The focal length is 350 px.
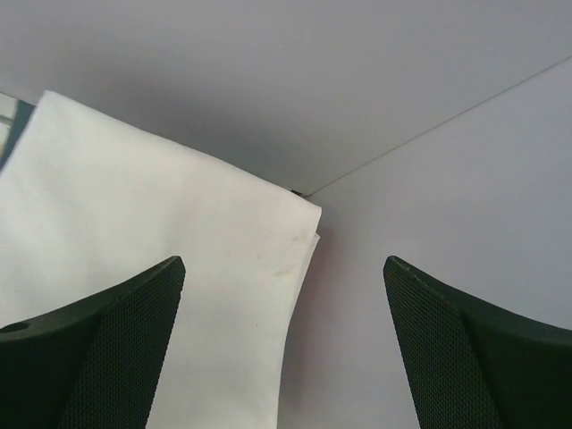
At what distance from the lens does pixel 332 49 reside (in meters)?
0.22

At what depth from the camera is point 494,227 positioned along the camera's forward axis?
0.21 m

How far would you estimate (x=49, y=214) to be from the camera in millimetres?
224

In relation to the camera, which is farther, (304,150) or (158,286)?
(304,150)

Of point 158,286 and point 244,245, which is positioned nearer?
point 158,286

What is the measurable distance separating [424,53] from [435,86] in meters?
0.03

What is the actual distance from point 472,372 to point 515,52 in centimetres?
19.9

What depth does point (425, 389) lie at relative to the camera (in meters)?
0.10

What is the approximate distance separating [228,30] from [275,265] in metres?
0.18

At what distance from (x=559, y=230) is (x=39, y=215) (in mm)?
303

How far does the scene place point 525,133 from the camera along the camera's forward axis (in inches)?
8.42

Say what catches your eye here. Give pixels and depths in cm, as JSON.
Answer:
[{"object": "white shirt", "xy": [198, 268], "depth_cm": 26.4}]

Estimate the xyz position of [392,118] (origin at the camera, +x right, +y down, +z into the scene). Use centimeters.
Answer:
(8.3, -7.8, 27.4)

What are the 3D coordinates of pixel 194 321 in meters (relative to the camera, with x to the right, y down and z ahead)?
(-0.067, 0.075, 0.255)

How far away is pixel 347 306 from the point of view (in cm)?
31.8

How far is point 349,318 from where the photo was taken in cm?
31.0

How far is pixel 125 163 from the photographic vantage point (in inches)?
9.89

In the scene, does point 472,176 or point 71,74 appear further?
point 71,74
